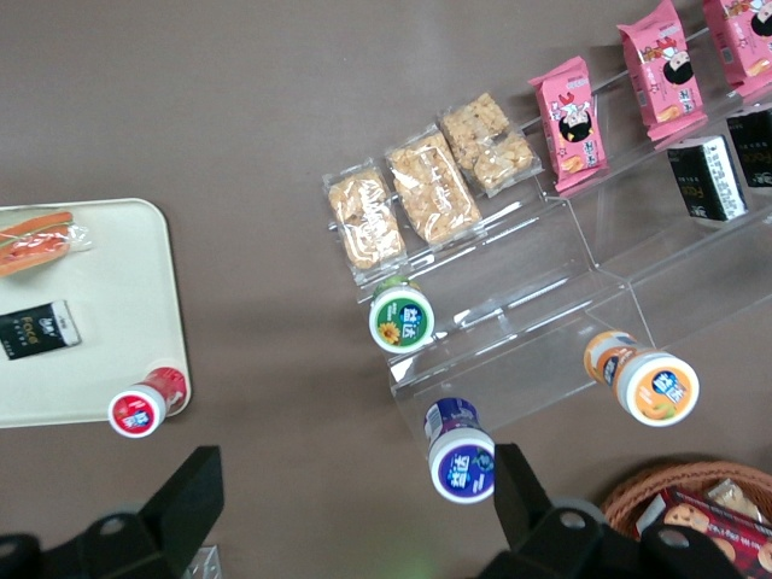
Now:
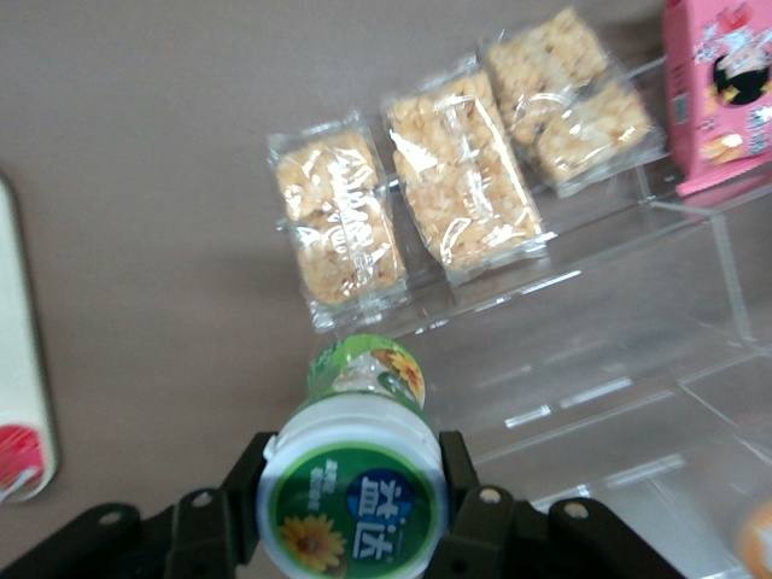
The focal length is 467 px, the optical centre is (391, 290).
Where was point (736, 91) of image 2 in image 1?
[574, 133]
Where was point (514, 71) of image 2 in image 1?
[458, 129]
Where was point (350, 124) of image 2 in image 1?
[367, 166]
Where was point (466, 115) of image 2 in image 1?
[432, 156]
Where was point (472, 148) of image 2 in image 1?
[437, 174]
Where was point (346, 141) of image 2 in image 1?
[367, 175]
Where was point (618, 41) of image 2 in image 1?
[518, 107]
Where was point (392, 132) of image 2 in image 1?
[392, 168]
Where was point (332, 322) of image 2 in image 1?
[365, 279]
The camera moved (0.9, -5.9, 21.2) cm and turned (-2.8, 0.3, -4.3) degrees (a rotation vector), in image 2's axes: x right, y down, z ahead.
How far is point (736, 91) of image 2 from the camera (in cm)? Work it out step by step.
In image 1: (574, 133)
Lens distortion: small
Corrected for the turn = (574, 133) rotated by (2.8, -0.3, 4.3) degrees = (587, 122)
Shift in x = 587 - 736 = -149 px
Pixels from centre = 587 - 391 = 196 px
Depth = (focal length · move right - pixels from centre · move ahead) / shift = (467 · 0.9 - 196 · 21.2) / (-149) = (420.3 - 4155.2) / (-149) = -3734.9 / (-149) = 25.1 cm
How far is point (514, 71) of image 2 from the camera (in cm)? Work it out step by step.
In image 1: (458, 129)
Lens distortion: small
Corrected for the turn = (458, 129) rotated by (2.8, -0.3, 4.3) degrees = (470, 109)
Shift in x = 470 - 514 = -44 px
Pixels from centre = 470 - 391 = 79 px
Depth = (focal length · move right - pixels from centre · move ahead) / shift = (467 · 0.9 - 79 · 21.2) / (-44) = (420.3 - 1674.8) / (-44) = -1254.5 / (-44) = 28.5 cm
